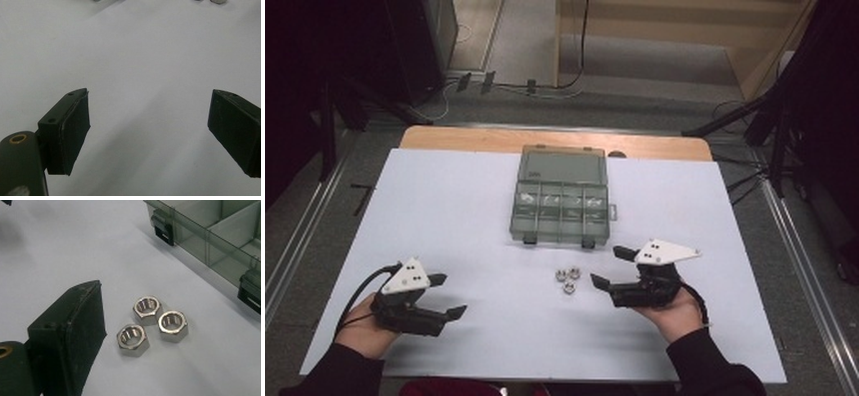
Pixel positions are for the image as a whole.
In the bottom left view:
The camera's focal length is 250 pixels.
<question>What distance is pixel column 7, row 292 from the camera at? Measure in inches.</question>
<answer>10.3 in.</answer>
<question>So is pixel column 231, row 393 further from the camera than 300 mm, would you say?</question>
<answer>No.</answer>
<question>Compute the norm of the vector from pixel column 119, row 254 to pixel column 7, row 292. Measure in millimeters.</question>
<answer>114 mm.</answer>
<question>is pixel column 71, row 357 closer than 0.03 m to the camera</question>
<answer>No.</answer>
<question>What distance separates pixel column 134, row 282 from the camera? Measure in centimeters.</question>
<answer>23.1 cm.</answer>
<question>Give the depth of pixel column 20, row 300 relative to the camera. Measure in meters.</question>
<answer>0.251 m.</answer>
